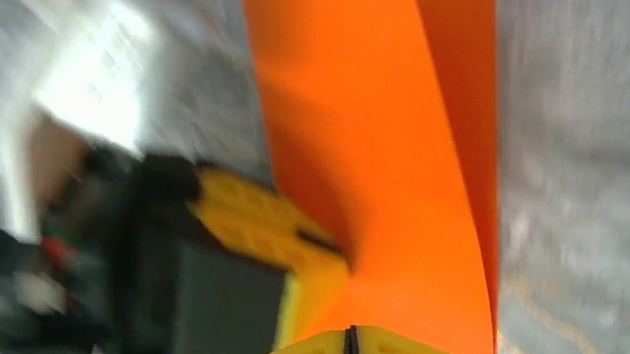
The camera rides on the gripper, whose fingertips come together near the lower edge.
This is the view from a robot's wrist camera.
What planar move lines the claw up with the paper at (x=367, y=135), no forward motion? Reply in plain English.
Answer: 7 millimetres right and 15 millimetres up, roughly.
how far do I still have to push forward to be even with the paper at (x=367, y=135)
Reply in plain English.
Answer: About 93 millimetres, forward only.
